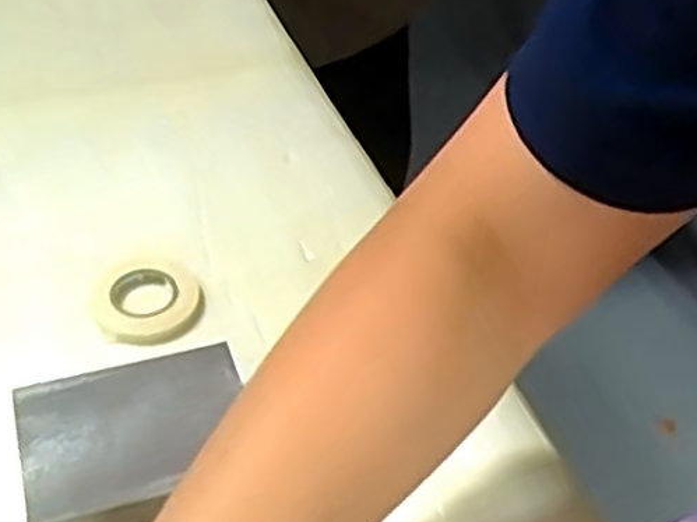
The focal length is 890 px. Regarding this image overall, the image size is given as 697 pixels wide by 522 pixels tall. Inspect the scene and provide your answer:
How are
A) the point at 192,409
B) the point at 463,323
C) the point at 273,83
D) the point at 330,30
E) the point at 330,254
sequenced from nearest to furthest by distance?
1. the point at 463,323
2. the point at 192,409
3. the point at 330,254
4. the point at 273,83
5. the point at 330,30

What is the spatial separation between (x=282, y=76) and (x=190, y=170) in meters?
0.13

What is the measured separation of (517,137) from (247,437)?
0.12m

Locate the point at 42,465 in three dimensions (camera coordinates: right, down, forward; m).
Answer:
(-0.125, 0.083, 0.351)

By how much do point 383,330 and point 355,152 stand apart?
0.27 meters

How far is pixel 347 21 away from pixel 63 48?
2.136 feet

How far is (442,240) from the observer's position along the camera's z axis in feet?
0.95

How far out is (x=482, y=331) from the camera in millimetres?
290

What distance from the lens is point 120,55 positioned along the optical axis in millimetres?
617

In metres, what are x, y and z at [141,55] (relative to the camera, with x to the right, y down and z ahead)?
(-0.145, -0.145, 0.619)

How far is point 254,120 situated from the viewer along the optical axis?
1.871 ft

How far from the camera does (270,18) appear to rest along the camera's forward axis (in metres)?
0.67

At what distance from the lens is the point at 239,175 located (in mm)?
524

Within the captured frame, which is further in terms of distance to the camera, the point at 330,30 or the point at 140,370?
the point at 330,30

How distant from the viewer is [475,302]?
0.28 metres

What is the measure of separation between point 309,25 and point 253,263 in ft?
2.51

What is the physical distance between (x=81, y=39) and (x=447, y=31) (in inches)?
76.68

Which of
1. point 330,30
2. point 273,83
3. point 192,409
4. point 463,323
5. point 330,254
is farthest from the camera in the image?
point 330,30

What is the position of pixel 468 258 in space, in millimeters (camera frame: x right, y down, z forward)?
(37, -1, 283)

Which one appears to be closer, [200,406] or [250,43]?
[200,406]

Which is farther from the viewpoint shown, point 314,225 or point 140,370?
point 314,225

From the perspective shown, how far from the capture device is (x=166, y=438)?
14.29 inches

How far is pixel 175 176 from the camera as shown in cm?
52.7
